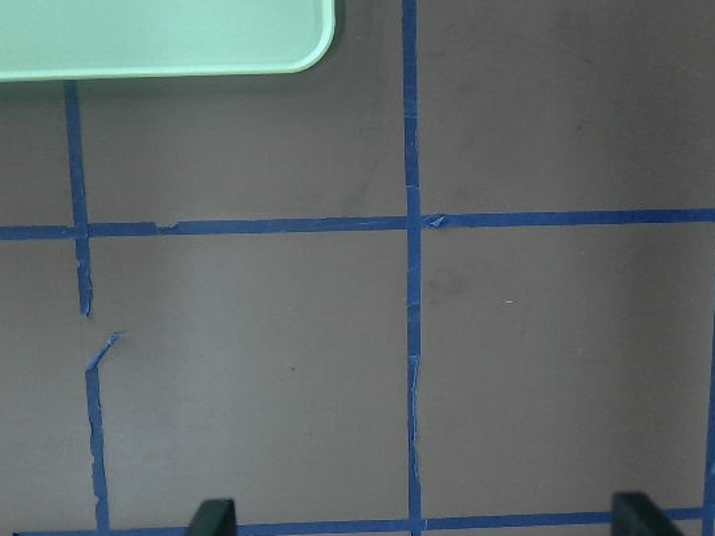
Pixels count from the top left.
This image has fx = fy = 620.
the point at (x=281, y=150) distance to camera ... 46 centimetres
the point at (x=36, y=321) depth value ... 47 centimetres
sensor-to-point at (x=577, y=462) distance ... 49 centimetres
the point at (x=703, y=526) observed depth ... 50 centimetres
